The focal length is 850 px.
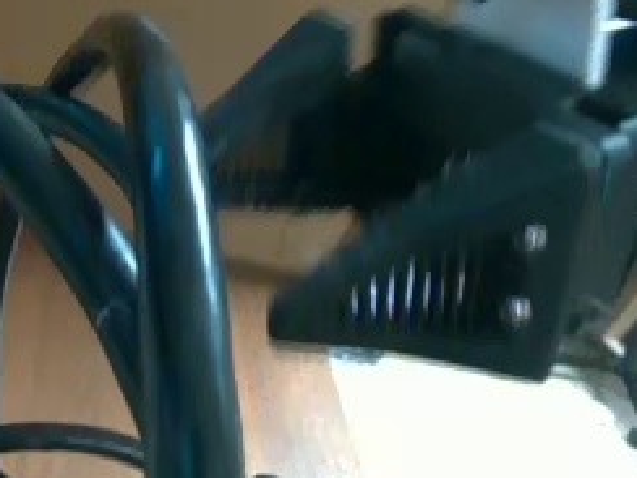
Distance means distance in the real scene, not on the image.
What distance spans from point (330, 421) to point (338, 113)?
1.718 ft

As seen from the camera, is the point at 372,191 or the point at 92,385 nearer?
the point at 372,191

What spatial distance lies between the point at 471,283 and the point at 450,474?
6.780 feet

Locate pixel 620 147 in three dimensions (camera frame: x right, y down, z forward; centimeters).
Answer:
(7.0, -2.2, 20.5)

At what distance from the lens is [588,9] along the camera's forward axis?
21.8 cm

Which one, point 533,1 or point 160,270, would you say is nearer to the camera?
point 160,270

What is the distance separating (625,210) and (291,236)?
2.422 feet

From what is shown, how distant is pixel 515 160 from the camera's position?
20.1cm

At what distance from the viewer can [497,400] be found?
2.57 meters

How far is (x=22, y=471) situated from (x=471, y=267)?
468mm

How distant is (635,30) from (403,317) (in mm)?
129

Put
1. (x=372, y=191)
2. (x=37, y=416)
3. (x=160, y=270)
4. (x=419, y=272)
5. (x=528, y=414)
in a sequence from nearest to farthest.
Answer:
(x=160, y=270) < (x=419, y=272) < (x=372, y=191) < (x=37, y=416) < (x=528, y=414)

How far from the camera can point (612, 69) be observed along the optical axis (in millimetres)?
254

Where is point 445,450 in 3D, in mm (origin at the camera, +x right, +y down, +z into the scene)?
(321, 547, 2252)

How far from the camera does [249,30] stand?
2.727ft

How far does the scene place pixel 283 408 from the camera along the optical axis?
748mm

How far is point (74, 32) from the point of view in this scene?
803mm

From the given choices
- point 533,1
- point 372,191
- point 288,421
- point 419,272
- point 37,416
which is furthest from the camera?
point 288,421

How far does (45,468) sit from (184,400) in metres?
0.57

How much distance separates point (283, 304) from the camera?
191mm

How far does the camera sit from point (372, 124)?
0.907ft

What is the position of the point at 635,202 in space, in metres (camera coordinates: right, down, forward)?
(0.080, -0.010, 0.225)

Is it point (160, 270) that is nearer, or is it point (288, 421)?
point (160, 270)
